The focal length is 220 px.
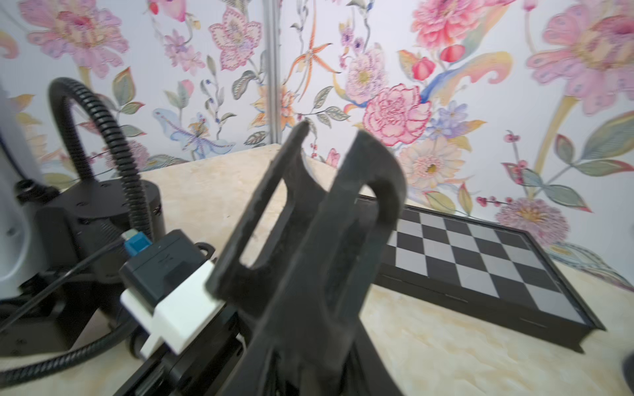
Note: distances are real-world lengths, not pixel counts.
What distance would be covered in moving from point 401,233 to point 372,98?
0.327m

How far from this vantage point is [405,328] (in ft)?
0.818

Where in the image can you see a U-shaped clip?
[343, 205]

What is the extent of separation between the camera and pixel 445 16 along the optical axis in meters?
0.389

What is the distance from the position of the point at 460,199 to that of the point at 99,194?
1.793 feet

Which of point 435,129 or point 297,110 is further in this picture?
point 297,110

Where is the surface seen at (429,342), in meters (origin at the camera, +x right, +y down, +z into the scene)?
(0.129, 0.153, 0.238)

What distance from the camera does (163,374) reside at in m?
0.139

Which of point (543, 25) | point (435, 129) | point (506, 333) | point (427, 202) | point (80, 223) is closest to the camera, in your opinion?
point (80, 223)

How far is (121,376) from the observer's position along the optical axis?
0.194 meters

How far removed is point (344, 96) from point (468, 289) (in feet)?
1.531

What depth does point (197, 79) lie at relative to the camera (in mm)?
610

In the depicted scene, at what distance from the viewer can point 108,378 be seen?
19.3 centimetres

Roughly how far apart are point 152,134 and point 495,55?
75.0cm

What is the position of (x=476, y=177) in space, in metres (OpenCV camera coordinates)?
(0.318, -0.022, 0.423)

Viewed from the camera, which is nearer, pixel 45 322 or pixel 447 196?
pixel 45 322

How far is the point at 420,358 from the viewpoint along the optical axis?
0.223 meters

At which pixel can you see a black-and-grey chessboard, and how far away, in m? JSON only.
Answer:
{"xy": [480, 260], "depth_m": 0.291}

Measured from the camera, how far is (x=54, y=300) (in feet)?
0.525
